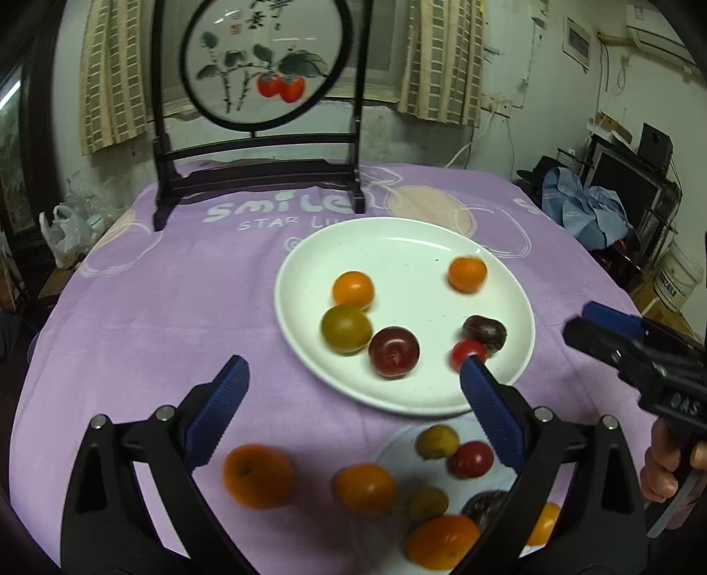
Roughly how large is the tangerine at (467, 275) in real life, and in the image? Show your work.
Actual size ~ 4.0 cm
Edges: (467, 256), (467, 293)
Apparent size = 293 - 256 = 37 px
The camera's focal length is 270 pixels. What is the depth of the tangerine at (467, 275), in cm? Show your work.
Depth = focal length * actual size / apparent size = 270 * 4.0 / 37 = 29.2 cm
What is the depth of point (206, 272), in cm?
28.3
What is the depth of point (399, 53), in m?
0.790
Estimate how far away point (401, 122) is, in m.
0.956
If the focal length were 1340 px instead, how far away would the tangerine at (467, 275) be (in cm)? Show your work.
Depth = focal length * actual size / apparent size = 1340 * 4.0 / 37 = 144.9 cm
